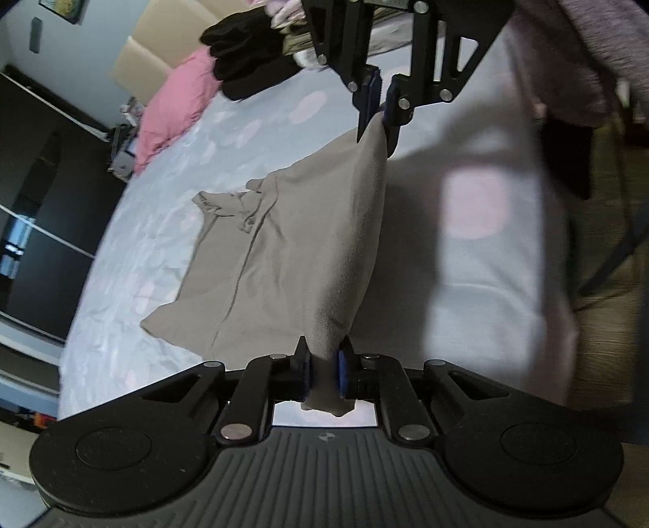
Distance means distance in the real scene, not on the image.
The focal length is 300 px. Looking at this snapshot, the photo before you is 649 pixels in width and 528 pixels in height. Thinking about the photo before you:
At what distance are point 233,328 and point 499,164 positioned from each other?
27.6 cm

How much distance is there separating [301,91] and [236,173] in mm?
177

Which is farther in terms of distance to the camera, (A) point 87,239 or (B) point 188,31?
(A) point 87,239

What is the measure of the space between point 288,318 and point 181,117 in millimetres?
1001

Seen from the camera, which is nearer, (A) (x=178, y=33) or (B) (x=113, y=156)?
(A) (x=178, y=33)

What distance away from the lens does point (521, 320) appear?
14.9 cm

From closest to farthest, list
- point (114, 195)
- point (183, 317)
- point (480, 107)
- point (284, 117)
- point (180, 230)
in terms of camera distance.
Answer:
point (480, 107)
point (183, 317)
point (284, 117)
point (180, 230)
point (114, 195)

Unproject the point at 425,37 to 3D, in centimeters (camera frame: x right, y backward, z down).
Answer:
(5.0, -11.1, -11.6)

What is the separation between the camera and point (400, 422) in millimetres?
62

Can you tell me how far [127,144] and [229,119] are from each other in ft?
4.838

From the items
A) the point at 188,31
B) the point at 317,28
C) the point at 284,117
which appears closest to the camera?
the point at 317,28

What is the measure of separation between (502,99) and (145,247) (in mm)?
724

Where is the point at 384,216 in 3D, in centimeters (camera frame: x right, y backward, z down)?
(4.7, -23.5, -4.3)

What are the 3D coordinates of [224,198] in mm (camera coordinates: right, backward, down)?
(-141, -400, -101)

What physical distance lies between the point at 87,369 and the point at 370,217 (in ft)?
3.244

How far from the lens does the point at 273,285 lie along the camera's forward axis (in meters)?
0.271

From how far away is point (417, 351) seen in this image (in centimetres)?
17.8

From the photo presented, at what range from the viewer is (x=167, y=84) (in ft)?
3.086

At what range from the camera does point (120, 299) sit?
0.619 m

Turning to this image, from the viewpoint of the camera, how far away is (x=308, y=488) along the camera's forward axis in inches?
1.67

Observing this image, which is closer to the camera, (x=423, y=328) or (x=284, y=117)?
(x=423, y=328)

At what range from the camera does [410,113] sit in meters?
0.160

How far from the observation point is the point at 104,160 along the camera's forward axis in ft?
6.377
